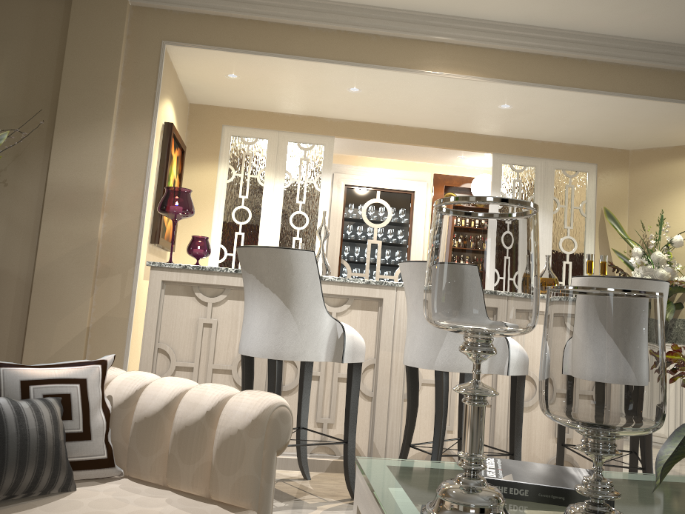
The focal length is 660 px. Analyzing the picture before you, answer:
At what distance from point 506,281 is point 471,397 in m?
0.27

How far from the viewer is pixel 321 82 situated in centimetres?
391

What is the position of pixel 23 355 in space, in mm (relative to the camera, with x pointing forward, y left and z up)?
(3246, 1568, -481)

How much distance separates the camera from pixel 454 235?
1.40 m

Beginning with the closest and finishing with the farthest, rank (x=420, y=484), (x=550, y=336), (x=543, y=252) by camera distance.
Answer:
(x=550, y=336) < (x=543, y=252) < (x=420, y=484)

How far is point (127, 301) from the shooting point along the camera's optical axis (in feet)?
11.1

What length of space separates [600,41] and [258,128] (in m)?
2.29

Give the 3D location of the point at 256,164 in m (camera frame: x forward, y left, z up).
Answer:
(4.59, 0.61, 0.65)

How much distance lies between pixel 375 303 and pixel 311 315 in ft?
2.33

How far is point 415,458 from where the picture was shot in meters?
3.07

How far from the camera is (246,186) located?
457 cm

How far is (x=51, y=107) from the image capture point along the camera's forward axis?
339 cm

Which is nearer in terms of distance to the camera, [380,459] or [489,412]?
[489,412]

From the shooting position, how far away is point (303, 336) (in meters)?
2.42

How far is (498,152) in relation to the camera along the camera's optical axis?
4.77 meters

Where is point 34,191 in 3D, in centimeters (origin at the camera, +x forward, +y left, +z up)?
(336, 159, 34)

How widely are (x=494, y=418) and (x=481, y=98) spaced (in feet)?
6.36

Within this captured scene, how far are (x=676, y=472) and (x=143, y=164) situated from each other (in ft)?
10.8

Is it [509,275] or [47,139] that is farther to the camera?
[47,139]

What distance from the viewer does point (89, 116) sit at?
3.35 m

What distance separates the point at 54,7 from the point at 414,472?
589cm

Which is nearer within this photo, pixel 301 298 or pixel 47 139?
pixel 301 298

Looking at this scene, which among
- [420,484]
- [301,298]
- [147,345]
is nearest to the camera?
[301,298]
